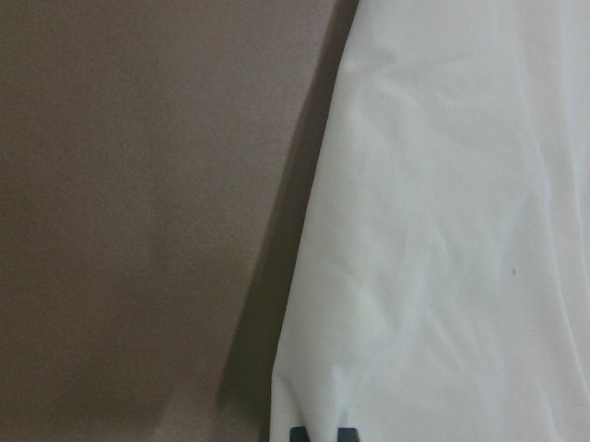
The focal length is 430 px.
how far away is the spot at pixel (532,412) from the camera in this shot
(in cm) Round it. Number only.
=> 22
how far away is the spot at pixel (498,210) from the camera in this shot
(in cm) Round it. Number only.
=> 21
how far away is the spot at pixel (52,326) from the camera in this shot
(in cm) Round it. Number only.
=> 12
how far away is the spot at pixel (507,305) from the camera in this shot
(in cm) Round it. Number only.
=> 22
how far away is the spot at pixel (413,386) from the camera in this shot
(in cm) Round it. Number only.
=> 18
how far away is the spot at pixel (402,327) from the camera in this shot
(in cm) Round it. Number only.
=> 17
